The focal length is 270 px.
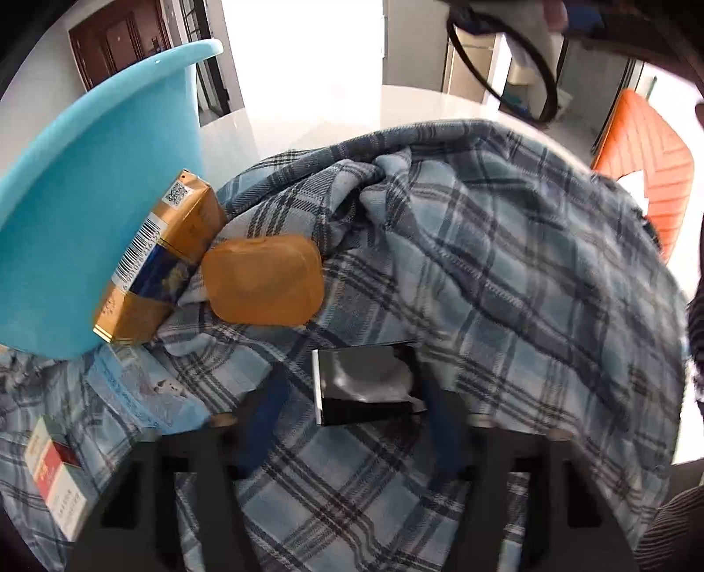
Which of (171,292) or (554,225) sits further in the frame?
(554,225)

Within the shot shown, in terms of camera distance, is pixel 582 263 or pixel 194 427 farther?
pixel 582 263

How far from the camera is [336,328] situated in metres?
0.133

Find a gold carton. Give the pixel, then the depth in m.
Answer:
(154,265), 0.094 m

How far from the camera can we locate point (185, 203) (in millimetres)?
96

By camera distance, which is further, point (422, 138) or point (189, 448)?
point (422, 138)

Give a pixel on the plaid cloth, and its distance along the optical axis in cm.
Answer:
(484, 265), 13.7 cm

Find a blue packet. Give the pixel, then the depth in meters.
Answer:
(133,386), 0.093 meters

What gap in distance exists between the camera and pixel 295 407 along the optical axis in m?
0.120

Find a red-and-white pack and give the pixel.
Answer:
(52,475)

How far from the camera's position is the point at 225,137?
0.261 metres

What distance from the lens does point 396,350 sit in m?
0.107

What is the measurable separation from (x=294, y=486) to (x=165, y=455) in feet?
0.221

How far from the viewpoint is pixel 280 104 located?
0.986ft

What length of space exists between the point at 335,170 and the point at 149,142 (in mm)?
99

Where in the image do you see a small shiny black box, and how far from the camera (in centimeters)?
(365, 383), 10.0 centimeters

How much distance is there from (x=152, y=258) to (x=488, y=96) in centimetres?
221.5

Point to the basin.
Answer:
(66, 219)

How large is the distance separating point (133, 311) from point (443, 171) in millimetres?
197

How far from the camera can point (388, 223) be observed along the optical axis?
0.129 metres

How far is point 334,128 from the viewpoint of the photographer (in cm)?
24.9

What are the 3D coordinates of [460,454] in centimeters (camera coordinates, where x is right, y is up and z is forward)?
(3.0, -4.4, 6.1)

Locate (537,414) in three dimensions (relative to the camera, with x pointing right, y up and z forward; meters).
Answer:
(0.099, -0.063, 0.109)
